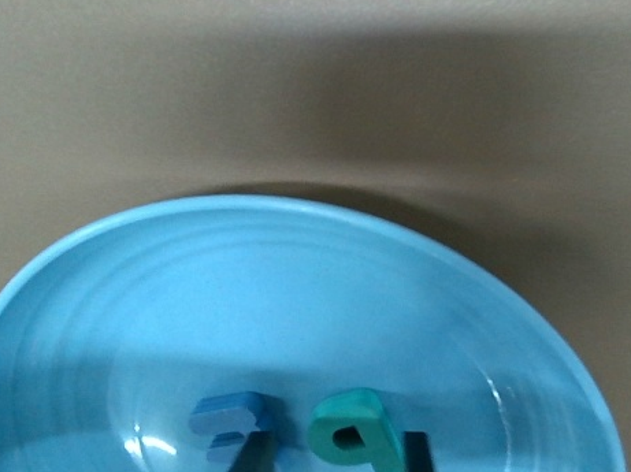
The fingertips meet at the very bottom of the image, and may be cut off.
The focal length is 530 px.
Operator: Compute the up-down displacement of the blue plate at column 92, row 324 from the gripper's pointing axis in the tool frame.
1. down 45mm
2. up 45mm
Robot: 2
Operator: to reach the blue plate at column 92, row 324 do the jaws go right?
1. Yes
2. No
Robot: 2
